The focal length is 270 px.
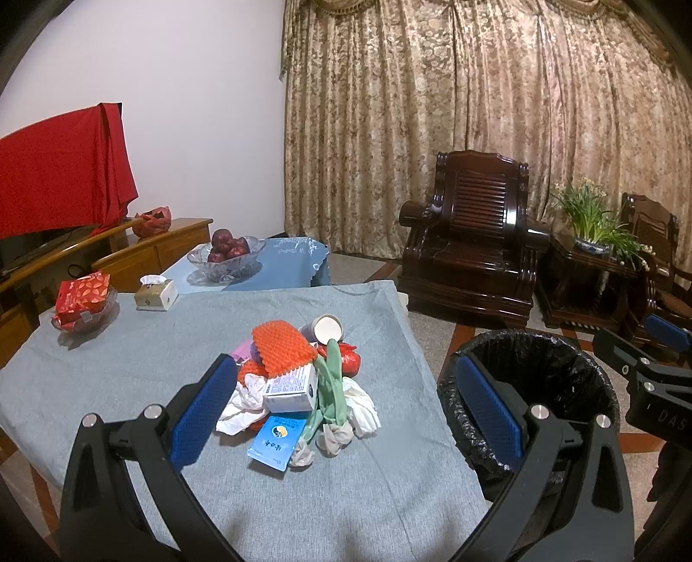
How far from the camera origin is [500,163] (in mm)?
1542

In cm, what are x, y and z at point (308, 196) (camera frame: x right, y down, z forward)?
(-40.6, -87.1, 256.5)

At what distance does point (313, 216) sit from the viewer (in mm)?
2614

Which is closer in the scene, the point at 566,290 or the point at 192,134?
the point at 566,290

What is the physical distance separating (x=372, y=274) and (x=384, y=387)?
1.755 metres

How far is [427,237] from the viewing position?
151.1 centimetres

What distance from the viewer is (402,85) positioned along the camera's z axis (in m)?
1.766

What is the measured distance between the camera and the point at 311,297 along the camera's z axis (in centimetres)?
63.5

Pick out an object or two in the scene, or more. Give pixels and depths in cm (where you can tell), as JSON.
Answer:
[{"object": "paper cup", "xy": [327, 329], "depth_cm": 43.5}, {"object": "blue packet", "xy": [272, 445], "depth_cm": 25.5}, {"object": "orange foam net", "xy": [283, 348]}, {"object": "white box", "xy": [288, 391], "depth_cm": 28.5}, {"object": "table", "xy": [108, 381]}]

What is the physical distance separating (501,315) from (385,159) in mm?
1597

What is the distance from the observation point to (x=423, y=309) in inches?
62.11

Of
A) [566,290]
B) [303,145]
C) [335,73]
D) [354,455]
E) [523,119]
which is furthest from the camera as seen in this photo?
[303,145]

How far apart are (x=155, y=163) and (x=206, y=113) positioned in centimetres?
61.3

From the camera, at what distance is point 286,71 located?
211.7cm

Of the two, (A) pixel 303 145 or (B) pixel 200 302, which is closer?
(B) pixel 200 302

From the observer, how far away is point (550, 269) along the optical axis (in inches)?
55.83

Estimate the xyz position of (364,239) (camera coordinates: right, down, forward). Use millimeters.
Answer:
(153, -414, 2474)

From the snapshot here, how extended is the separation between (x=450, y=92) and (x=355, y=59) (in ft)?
3.193
